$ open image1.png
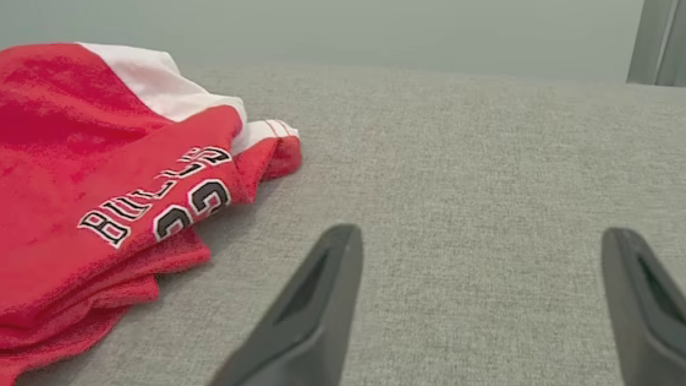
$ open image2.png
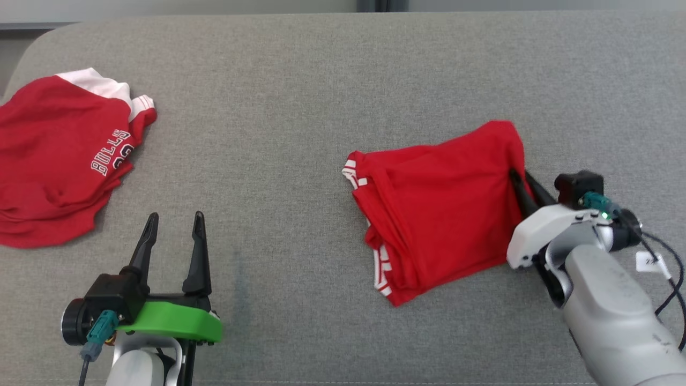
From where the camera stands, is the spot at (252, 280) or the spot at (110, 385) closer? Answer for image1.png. The spot at (110, 385).
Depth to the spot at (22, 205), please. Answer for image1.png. 297 mm.
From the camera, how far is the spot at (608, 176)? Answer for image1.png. 284 mm.
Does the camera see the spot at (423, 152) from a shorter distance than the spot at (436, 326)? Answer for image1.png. No.
